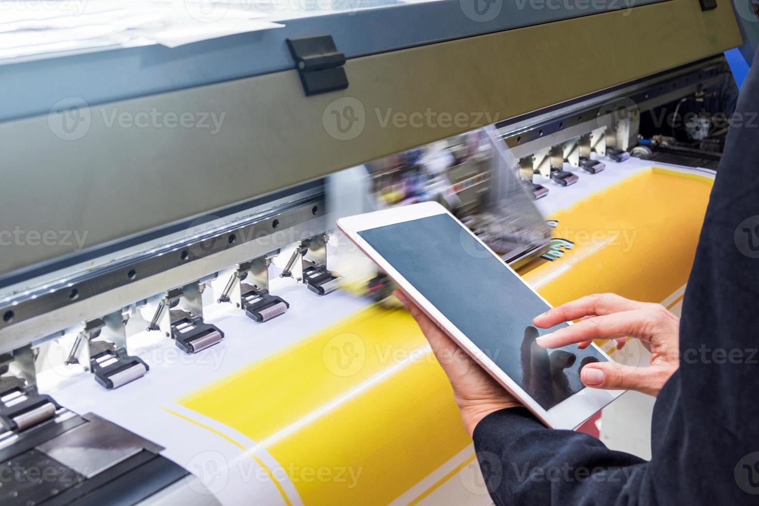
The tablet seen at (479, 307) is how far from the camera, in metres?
Depth: 0.787 metres.
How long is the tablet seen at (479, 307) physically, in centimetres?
It's about 21.6 centimetres long.
